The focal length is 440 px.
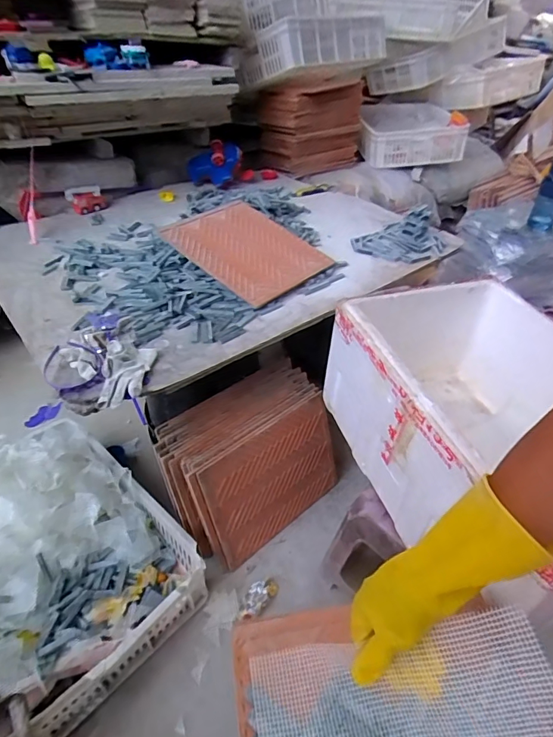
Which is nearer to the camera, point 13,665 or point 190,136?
point 13,665

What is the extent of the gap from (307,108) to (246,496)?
1454 mm

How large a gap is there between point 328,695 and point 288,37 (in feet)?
5.421

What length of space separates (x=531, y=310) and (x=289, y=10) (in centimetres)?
129.7

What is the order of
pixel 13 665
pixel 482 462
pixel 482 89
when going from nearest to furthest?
pixel 482 462, pixel 13 665, pixel 482 89

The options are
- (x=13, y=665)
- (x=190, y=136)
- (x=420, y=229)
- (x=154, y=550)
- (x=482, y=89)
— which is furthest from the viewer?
(x=482, y=89)

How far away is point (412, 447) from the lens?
2.060 feet

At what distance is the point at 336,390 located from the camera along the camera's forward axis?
0.859m

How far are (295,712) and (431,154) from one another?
1926 mm

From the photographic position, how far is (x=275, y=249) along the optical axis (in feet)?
3.513

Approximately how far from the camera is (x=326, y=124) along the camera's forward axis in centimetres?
175.6

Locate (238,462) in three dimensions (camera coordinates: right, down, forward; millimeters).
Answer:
(-77, 193, 898)

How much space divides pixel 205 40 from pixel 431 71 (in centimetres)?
109.6

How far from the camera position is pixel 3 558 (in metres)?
0.789

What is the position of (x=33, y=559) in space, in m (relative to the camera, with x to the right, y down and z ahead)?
(-0.450, 0.354, 0.814)

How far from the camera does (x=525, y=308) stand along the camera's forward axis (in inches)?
31.86

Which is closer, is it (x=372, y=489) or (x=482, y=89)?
(x=372, y=489)

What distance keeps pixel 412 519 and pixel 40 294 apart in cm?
84.8

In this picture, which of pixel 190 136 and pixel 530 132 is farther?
pixel 530 132

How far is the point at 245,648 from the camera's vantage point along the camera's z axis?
1.544 ft

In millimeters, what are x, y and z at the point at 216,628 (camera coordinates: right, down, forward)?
(-122, 524, 884)

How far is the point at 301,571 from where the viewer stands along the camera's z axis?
0.980 meters

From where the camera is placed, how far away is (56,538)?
84.2 centimetres
